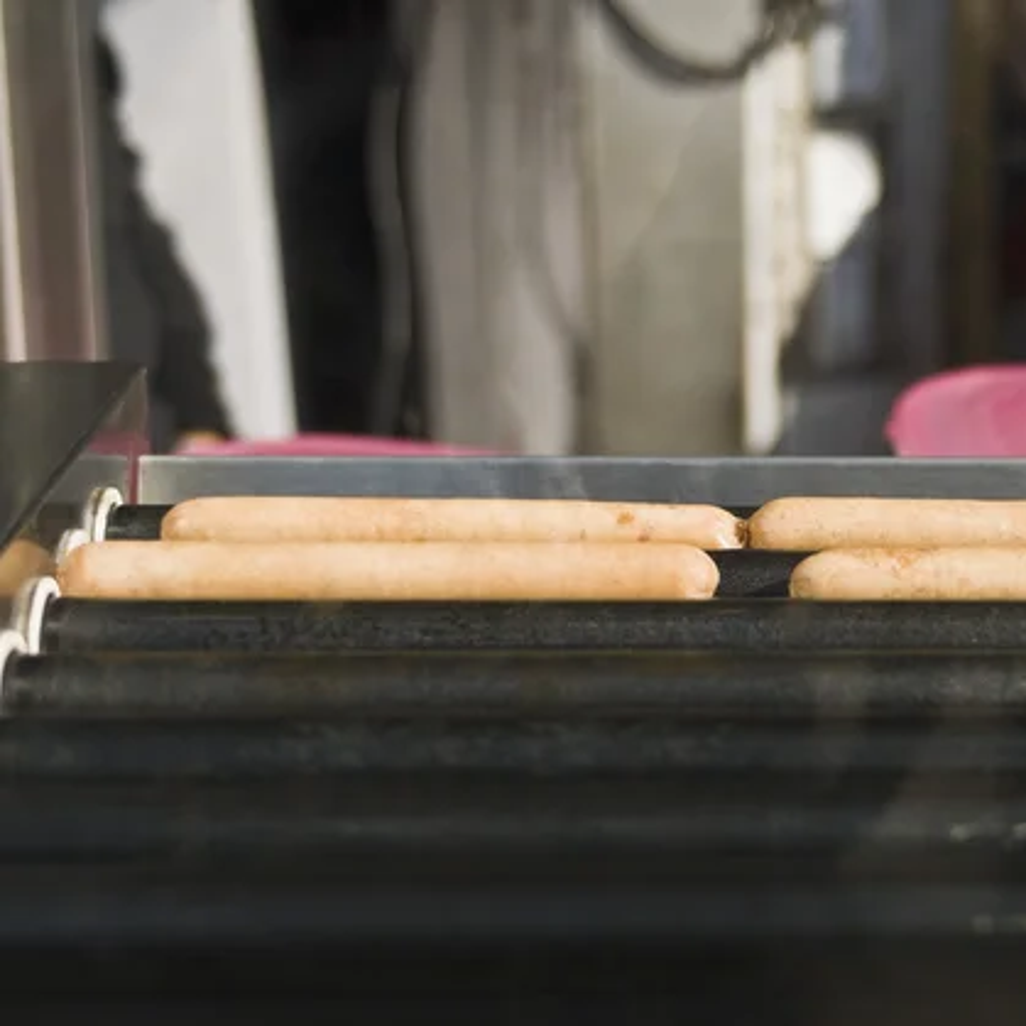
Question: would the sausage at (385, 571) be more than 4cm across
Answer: Nope

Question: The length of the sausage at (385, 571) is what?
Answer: Roughly 20.2cm

